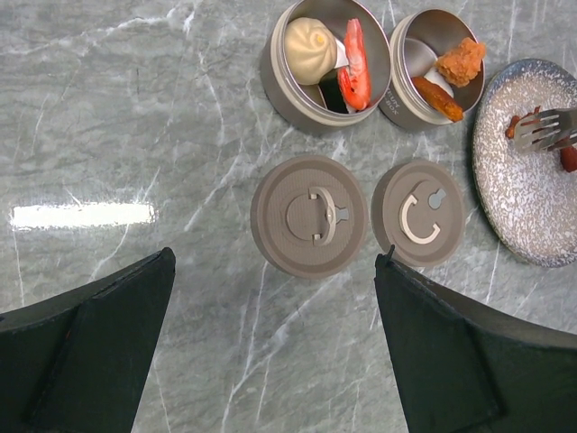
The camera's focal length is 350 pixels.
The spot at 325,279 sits 35.1 cm from the camera.
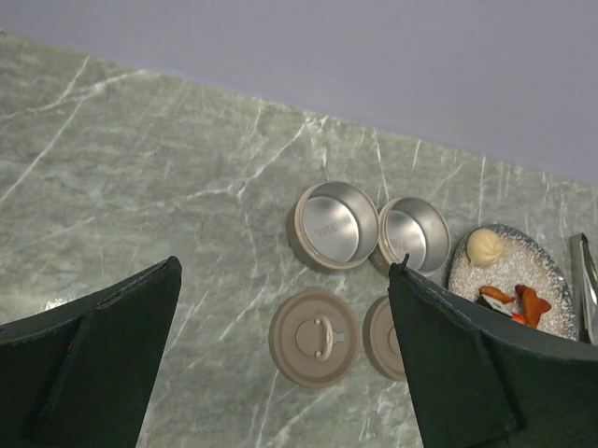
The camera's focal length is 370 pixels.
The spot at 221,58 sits 47.0 cm from the camera.
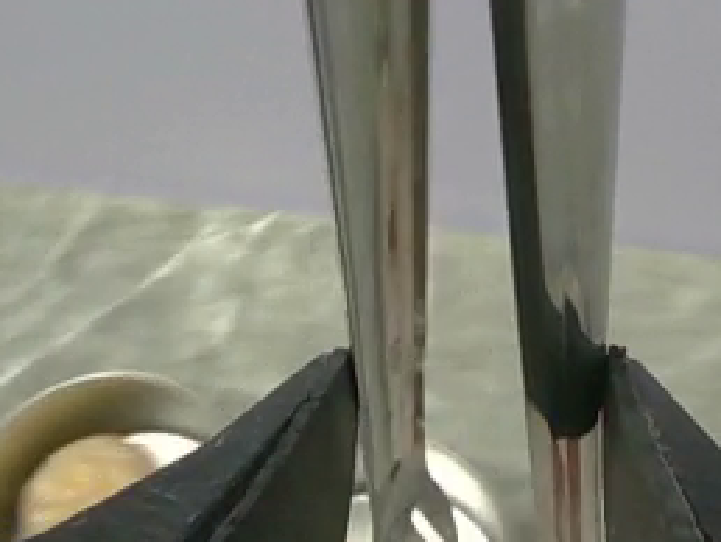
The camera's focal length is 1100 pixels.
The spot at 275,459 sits 10.9 cm from the camera.
